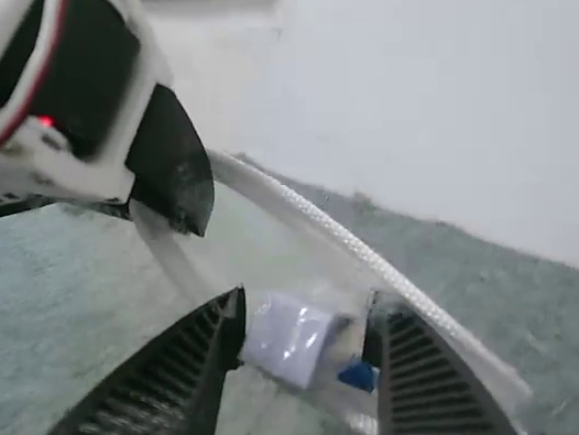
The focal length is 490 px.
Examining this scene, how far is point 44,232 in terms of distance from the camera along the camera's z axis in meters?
0.45

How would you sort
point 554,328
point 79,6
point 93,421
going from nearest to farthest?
point 93,421, point 79,6, point 554,328

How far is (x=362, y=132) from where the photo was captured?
509mm

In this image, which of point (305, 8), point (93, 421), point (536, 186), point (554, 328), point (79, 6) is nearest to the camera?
point (93, 421)

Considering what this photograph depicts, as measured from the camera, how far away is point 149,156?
0.474ft

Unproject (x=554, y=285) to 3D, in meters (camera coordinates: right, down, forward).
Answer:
(0.187, 0.048, 0.353)

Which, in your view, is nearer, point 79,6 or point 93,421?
point 93,421

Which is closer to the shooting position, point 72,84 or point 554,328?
point 72,84

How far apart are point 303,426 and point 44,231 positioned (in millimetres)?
310

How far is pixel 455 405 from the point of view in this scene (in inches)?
3.44

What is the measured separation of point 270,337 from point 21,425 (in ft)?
0.69

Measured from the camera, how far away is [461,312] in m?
0.33

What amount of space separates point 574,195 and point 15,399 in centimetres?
39.7

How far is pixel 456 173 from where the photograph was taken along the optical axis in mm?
442

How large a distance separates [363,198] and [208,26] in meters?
0.32

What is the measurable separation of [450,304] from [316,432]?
0.14m

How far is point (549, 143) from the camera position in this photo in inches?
14.86

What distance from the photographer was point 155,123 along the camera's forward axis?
0.472ft

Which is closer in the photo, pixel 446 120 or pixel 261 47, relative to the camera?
pixel 446 120

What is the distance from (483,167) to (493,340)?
170 mm

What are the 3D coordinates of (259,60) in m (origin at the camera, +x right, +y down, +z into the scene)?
(-0.037, -0.190, 0.593)

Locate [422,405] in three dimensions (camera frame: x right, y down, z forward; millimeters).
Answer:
(23, 33, 88)

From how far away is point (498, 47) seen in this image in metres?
0.39
